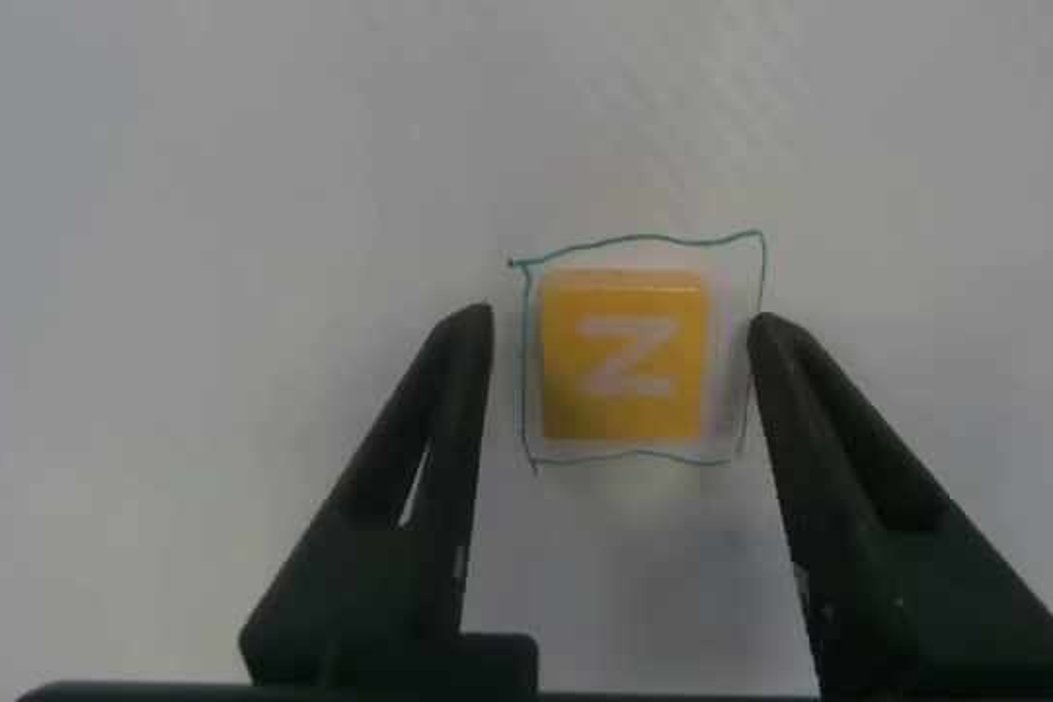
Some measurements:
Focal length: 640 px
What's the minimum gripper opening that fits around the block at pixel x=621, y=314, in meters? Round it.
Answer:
0.03 meters or so.
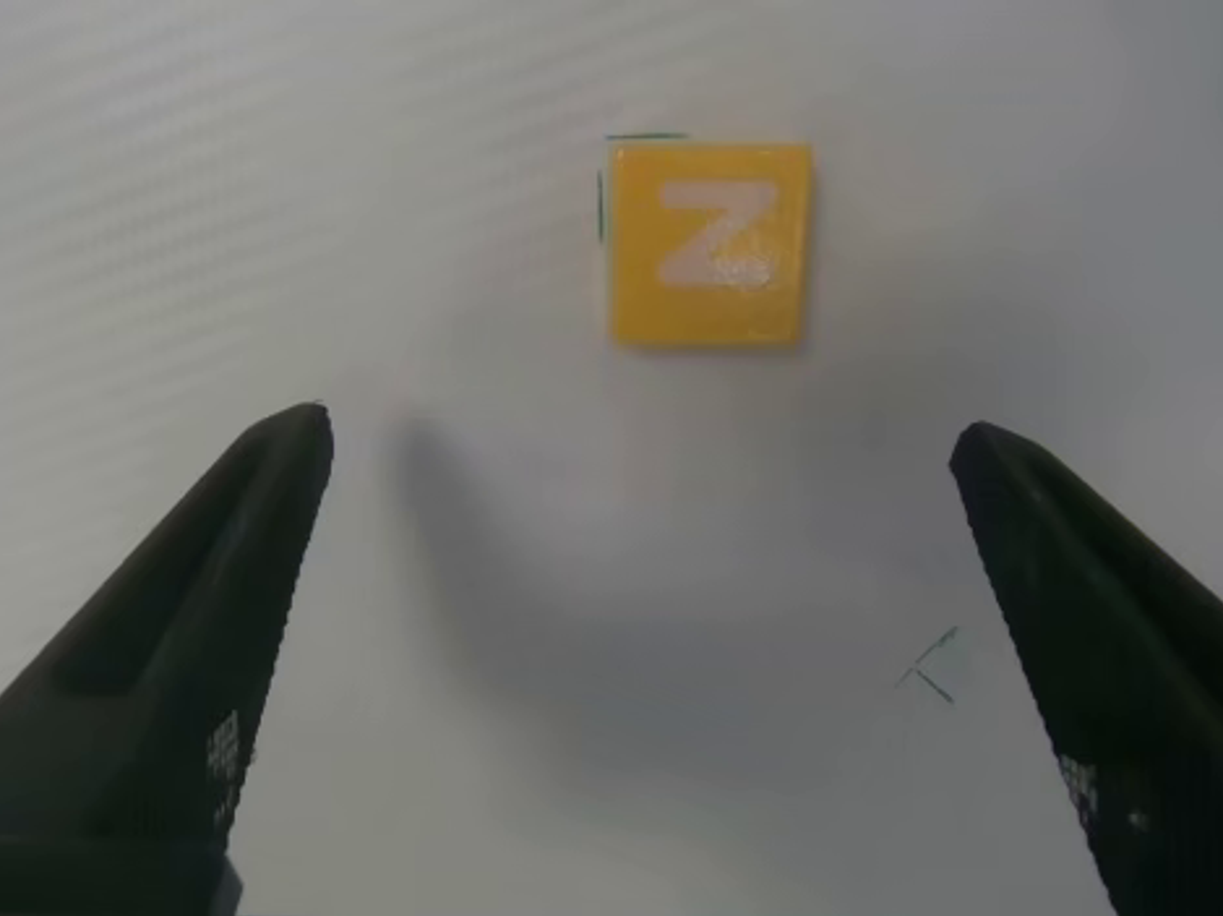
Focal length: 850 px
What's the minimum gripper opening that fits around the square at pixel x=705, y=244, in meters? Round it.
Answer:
0.03 meters or so.
